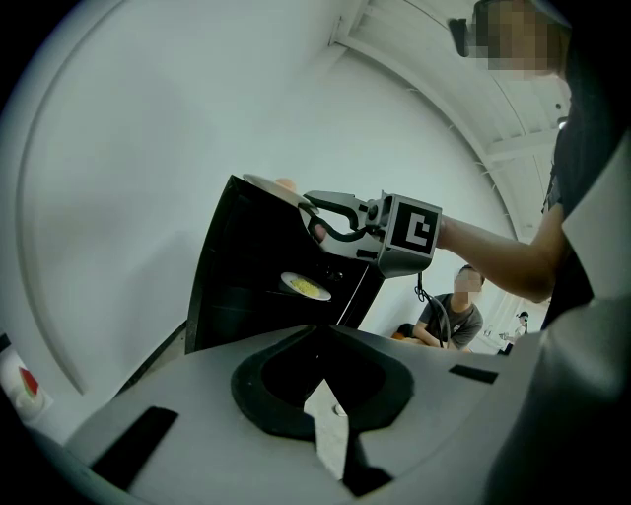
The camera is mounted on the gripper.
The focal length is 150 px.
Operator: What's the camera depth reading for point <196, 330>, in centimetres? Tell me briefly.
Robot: Roughly 21 cm.
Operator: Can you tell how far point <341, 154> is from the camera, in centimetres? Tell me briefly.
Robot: 89 cm.
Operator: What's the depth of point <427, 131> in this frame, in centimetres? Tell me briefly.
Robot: Around 97 cm.
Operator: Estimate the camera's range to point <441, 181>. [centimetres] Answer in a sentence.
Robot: It's about 108 cm away.
